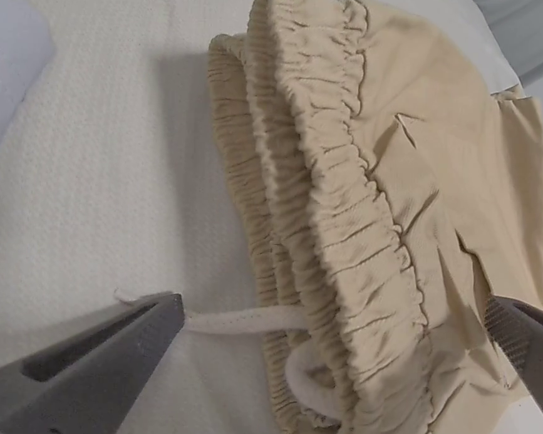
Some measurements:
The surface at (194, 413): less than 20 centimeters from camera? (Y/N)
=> Y
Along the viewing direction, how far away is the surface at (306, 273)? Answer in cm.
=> 7.8
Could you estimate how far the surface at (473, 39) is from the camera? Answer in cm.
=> 52.9
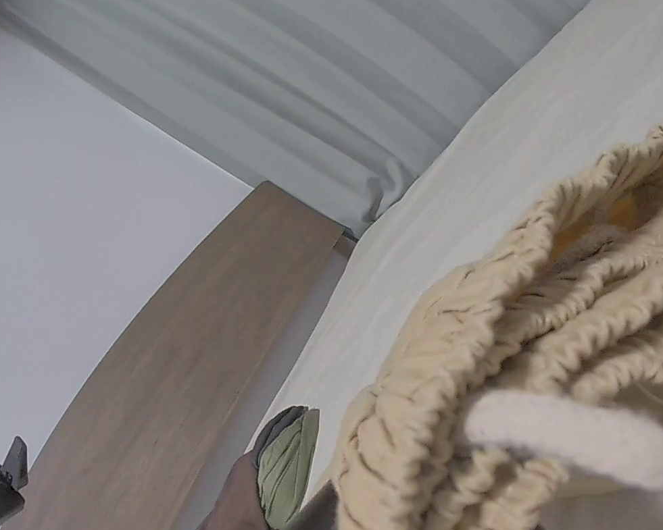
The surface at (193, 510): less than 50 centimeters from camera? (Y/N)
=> N
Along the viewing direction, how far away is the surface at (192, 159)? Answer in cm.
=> 145.4
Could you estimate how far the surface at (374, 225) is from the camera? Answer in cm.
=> 130.7
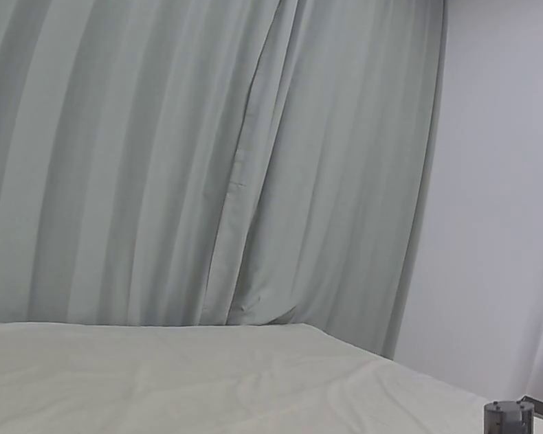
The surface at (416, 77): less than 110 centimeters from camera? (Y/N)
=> N
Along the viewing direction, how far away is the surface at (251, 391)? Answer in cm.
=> 76.7
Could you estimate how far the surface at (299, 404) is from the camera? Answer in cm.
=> 73.7
